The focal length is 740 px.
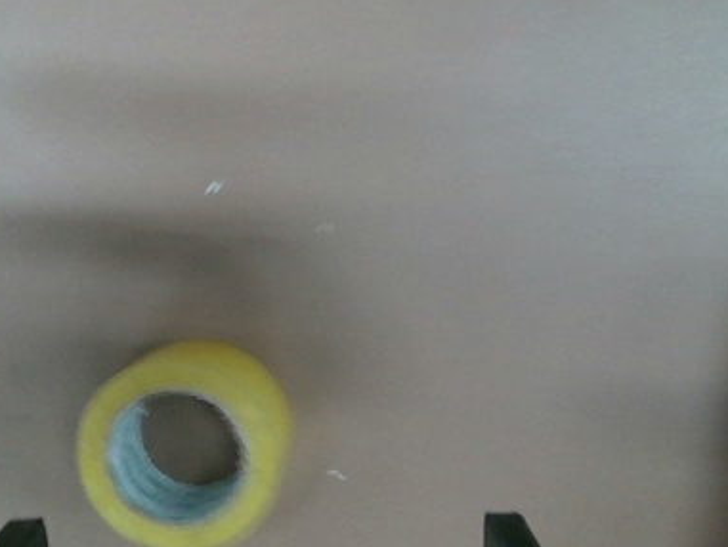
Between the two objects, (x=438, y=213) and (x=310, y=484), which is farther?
(x=310, y=484)

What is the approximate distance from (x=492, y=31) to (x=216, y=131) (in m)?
0.16

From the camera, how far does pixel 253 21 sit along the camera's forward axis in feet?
1.29

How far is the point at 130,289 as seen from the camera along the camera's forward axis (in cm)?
41.8

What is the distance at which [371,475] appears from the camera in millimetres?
428

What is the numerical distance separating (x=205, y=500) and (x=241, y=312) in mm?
108

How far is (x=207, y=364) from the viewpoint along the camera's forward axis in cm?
39.2

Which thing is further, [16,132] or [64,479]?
[64,479]

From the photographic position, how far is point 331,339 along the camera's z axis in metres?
0.42

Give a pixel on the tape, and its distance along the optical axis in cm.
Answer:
[258, 431], 37.8 cm

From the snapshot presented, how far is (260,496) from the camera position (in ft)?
1.26

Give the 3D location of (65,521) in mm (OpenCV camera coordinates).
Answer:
(-182, 151, 440)

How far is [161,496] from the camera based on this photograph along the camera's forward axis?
0.42 metres

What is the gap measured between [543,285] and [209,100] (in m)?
0.21

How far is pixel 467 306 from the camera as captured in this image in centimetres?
41.1

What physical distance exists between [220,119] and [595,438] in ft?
0.89

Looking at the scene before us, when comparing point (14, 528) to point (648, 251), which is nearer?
point (14, 528)

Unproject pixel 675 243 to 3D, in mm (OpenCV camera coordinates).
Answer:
(164, -16, 401)
